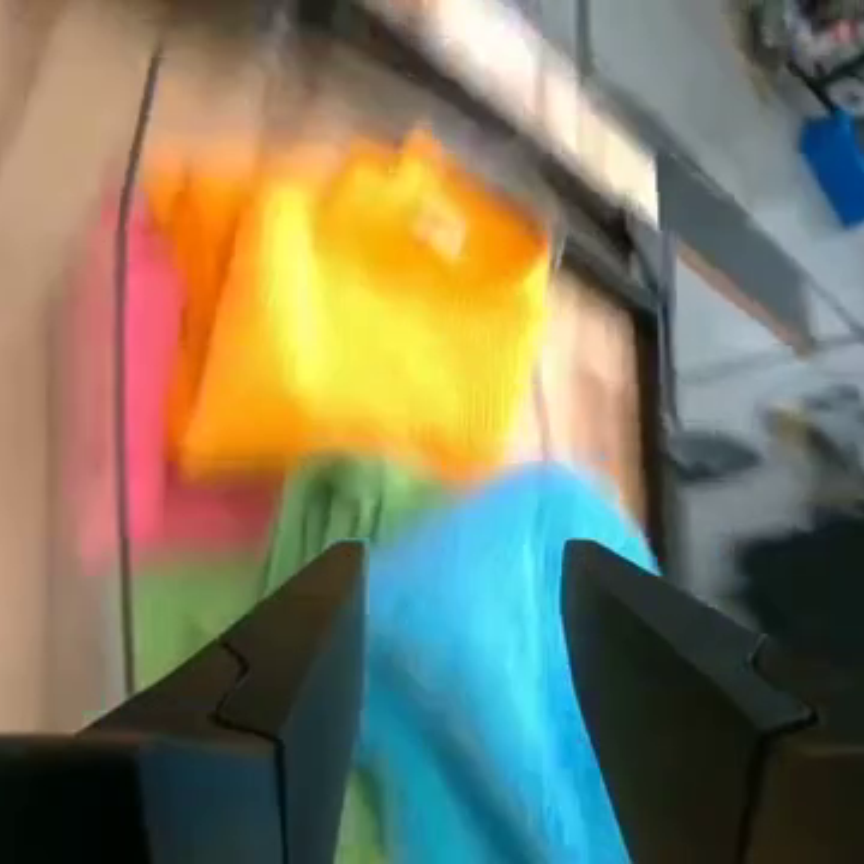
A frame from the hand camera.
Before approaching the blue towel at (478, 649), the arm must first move 1 cm right and 5 cm down.
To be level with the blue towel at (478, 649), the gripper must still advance 6 cm.
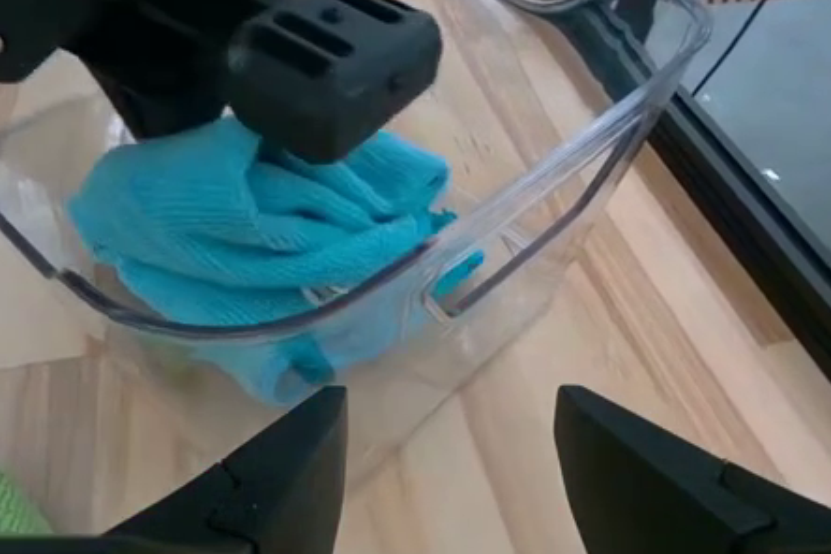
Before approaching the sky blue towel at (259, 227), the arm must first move 5 cm left and 2 cm up.
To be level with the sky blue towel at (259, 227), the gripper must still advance 5 cm.
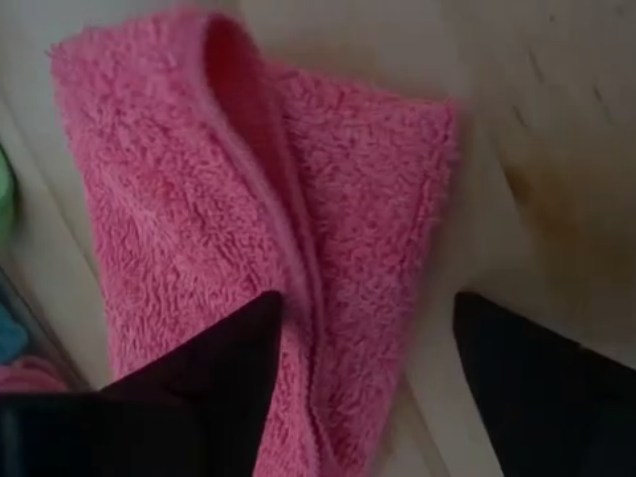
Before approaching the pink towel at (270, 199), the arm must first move 3 cm left and 3 cm up.
